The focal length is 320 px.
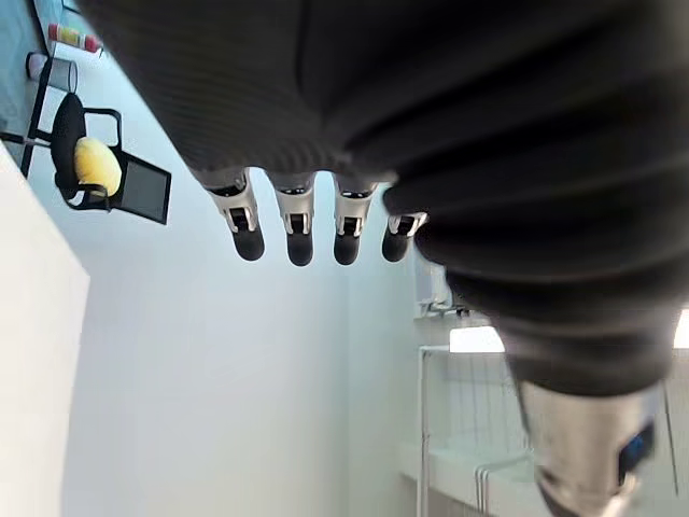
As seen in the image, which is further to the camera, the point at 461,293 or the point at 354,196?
the point at 354,196

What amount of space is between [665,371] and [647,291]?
1.29 inches

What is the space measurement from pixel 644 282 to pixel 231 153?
0.092 metres

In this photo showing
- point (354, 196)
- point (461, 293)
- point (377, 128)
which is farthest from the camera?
point (354, 196)

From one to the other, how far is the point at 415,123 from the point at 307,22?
0.023 m

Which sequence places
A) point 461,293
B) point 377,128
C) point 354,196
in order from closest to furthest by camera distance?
point 377,128, point 461,293, point 354,196

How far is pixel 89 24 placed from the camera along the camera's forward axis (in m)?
0.058

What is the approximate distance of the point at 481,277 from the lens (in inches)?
3.00

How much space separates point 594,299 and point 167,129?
104 millimetres

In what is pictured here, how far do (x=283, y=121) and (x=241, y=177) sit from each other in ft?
0.183

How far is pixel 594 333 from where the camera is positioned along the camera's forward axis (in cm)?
6.9

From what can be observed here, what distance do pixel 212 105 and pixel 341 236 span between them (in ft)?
0.400

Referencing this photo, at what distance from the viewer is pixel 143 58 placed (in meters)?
0.063

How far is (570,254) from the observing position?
2.27 inches

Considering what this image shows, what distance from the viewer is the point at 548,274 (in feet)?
0.203

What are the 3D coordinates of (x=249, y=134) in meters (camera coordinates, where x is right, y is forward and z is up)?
(-0.023, 0.073, 0.030)

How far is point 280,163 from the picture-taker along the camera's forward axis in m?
0.084

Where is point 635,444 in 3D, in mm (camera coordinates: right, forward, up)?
(89, 102, -55)

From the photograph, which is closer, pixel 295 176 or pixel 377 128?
pixel 377 128

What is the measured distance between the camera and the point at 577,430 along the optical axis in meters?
0.099

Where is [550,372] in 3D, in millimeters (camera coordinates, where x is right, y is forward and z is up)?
(50, 84, -26)

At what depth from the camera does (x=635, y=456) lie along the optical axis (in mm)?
107

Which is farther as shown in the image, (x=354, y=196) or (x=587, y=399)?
(x=354, y=196)
